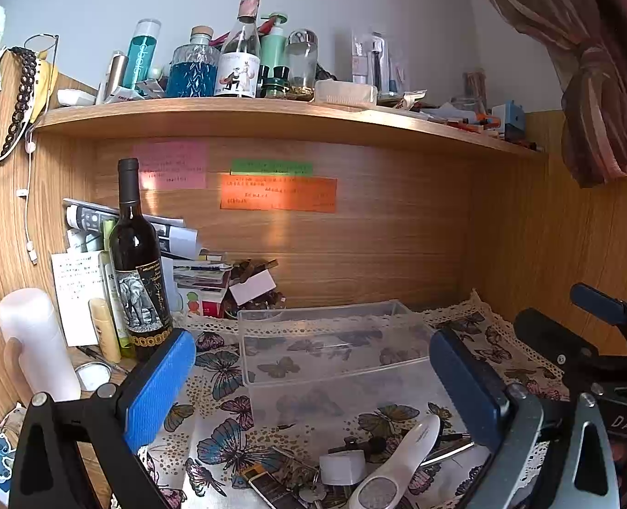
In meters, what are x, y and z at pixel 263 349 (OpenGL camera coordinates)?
(-0.078, -0.148, -0.421)

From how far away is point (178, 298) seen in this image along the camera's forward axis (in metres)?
0.384

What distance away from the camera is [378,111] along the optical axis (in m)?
0.275

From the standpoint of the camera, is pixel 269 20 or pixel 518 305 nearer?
pixel 269 20

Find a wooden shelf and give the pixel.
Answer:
(267,119)

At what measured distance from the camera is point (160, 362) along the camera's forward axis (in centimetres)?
7.9

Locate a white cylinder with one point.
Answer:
(35, 344)

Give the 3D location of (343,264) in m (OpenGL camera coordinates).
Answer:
(0.059, -0.019, -0.556)

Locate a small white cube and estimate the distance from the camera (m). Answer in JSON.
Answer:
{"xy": [342, 468], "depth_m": 0.193}

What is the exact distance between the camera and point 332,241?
53.9cm

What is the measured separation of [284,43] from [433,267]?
539 millimetres

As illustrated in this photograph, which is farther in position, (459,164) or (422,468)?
(459,164)

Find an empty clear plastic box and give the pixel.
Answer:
[335, 344]

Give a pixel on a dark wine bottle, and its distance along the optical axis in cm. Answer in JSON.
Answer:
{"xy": [138, 271], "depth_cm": 29.5}

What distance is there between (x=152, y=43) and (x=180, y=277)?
36.7 cm

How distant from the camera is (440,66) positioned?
1.628 ft

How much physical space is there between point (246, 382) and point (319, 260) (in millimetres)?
327

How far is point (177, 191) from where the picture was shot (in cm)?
45.7

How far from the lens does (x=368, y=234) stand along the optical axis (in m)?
0.549

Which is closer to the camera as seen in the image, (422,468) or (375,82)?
(422,468)

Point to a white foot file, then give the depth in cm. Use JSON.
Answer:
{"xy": [393, 473], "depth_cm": 18.5}

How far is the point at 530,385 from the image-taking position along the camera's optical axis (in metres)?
0.297

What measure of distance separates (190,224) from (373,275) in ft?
1.231
